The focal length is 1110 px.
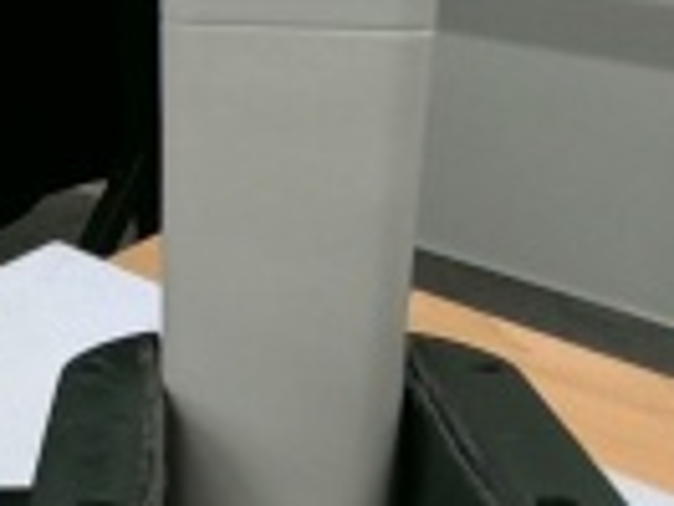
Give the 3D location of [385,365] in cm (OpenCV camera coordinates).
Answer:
(0.4, 0.9, 8.6)

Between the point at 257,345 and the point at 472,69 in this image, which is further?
the point at 472,69

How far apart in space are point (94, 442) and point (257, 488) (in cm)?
1.5

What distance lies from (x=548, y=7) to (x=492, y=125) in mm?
173

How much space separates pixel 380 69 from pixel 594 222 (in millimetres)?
1493

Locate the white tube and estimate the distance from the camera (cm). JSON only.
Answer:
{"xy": [293, 360], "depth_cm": 8.3}

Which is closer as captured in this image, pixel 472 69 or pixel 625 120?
pixel 625 120

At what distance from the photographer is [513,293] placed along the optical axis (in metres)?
1.623

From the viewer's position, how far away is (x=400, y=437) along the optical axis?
0.301 ft

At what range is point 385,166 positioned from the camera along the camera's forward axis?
8.1 cm

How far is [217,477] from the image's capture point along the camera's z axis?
8.8 cm

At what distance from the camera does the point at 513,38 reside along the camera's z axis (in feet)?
4.981

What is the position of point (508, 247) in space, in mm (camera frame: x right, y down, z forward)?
(236, -4, 1624)

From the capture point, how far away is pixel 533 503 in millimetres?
75

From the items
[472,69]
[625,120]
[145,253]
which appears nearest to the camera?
[145,253]

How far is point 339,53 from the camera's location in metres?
0.078

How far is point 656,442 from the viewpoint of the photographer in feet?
1.400
